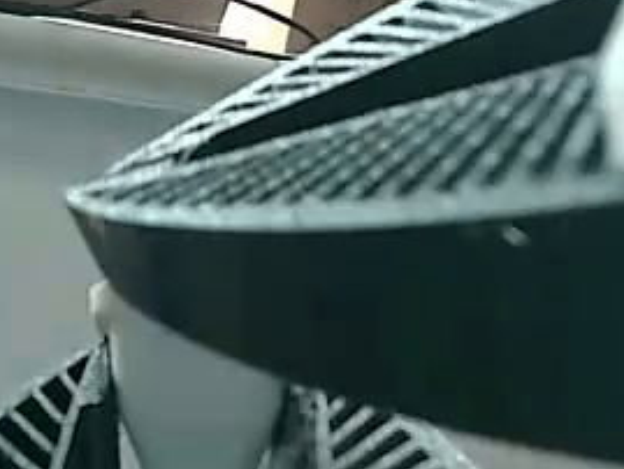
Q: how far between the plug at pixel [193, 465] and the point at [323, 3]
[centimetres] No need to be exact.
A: 46
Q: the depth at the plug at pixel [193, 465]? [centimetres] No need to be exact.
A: 12
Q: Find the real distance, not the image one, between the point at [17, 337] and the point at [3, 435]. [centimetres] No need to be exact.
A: 36
